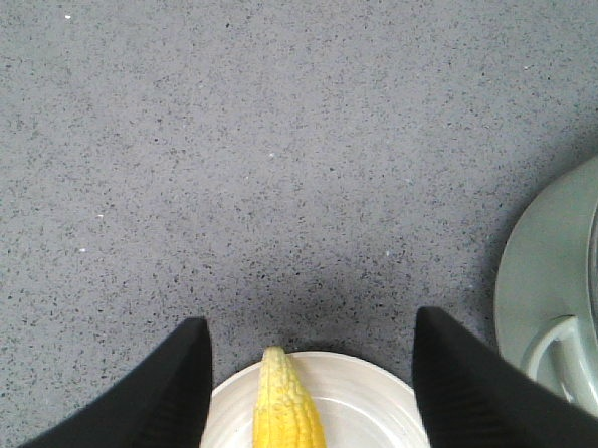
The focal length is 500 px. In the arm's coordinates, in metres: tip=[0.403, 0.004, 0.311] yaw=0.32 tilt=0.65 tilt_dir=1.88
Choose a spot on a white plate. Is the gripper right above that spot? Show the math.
White plate: at (376, 436)
Spot straight below the gripper: (298, 352)
Error right in the picture ~ 0.052 m
Error up in the picture ~ -0.052 m
Picture right, in the arm's axes = (cos(yaw), sin(yaw)) = (cos(0.32), sin(0.32)) = (0.949, 0.315)
Picture up, in the arm's axes = (-sin(yaw), cos(yaw)) = (-0.315, 0.949)
Move = error right * picture right + error up * picture up = 0.052 * (0.949, 0.315) + (-0.052) * (-0.315, 0.949) = (0.066, -0.033) m
Goal = tip + move = (0.403, 0.004) + (0.066, -0.033) = (0.469, -0.029) m
Distance to move = sqrt(0.066**2 + (-0.033)**2) = 0.074 m
Lined up (within 0.02 m)? 0.074 >= 0.02, so no
